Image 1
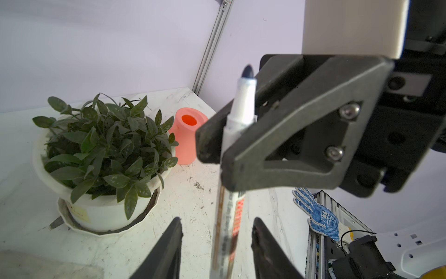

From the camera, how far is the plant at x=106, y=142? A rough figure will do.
181 millimeters.
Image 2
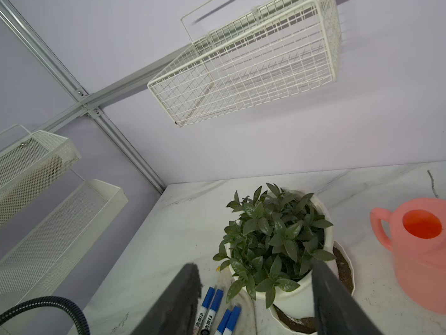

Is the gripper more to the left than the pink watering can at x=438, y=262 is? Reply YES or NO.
YES.
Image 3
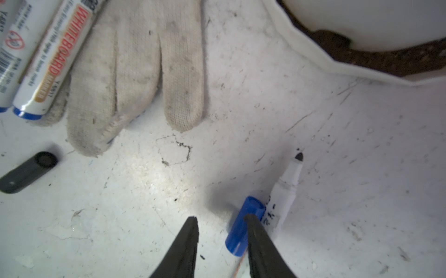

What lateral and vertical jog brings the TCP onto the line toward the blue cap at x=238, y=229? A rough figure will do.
Right by 13 millimeters, down by 10 millimeters.
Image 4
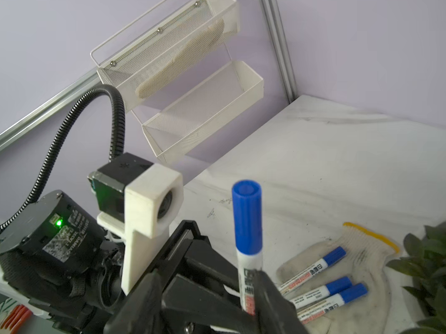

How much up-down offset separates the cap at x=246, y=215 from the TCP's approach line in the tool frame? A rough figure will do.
Up by 28 millimeters.
